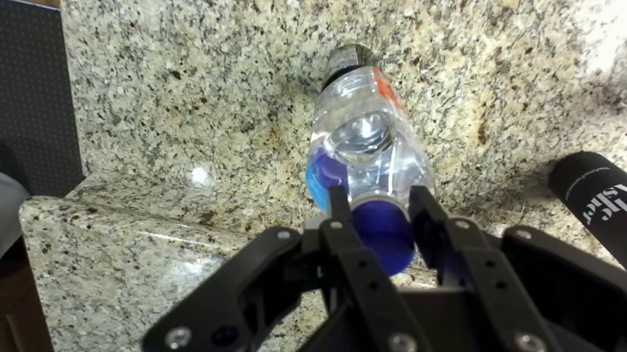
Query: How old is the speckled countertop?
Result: Can't tell from the photo.
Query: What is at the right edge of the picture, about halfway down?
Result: A black cylindrical object with white lettering.
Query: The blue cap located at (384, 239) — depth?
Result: 5.9 inches.
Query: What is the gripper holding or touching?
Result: A clear bottle with a blue cap.
